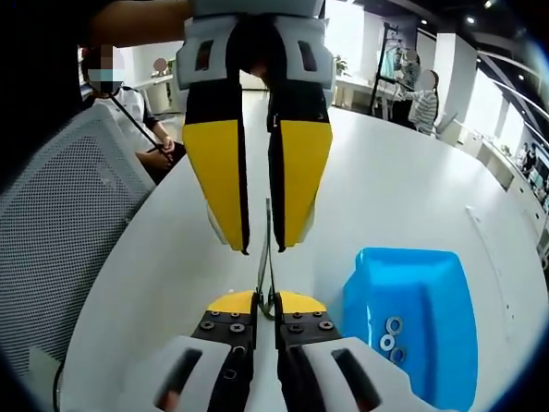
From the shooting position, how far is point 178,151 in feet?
2.36

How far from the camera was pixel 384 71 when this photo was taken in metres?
1.22

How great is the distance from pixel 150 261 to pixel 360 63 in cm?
412.1

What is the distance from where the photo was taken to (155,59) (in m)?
2.47

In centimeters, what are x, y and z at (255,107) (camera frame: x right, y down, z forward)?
(-5.7, -30.3, 54.5)

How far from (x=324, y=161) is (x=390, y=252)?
10.7 cm

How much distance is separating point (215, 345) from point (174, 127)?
3.381 ft

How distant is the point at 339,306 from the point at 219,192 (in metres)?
0.15

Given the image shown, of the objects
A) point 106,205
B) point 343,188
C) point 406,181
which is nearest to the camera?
point 106,205

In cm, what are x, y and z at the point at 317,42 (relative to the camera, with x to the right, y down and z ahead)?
(2.3, -8.5, 7.4)

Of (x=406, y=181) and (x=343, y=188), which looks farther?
(x=406, y=181)

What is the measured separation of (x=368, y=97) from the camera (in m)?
2.12

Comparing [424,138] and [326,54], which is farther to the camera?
[424,138]

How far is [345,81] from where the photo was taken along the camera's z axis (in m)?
1.69

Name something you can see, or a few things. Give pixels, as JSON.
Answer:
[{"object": "tweezers", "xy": [265, 260]}]

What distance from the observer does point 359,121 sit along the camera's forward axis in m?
0.53

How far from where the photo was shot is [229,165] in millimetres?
62

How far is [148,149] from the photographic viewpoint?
670 mm
